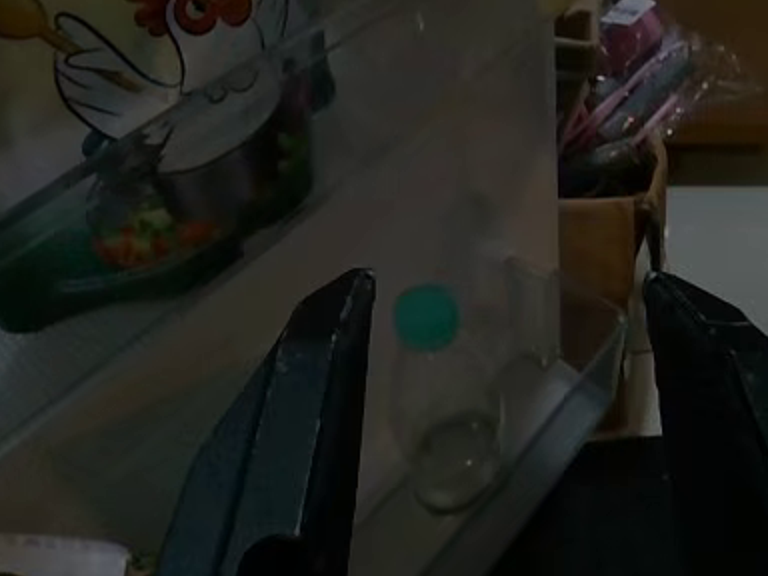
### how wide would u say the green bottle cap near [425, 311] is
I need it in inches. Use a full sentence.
The width of the green bottle cap near [425, 311] is 1.2 inches.

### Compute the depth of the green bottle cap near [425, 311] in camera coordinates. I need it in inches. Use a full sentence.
In camera coordinates, the green bottle cap near [425, 311] has a depth of 15.2 inches.

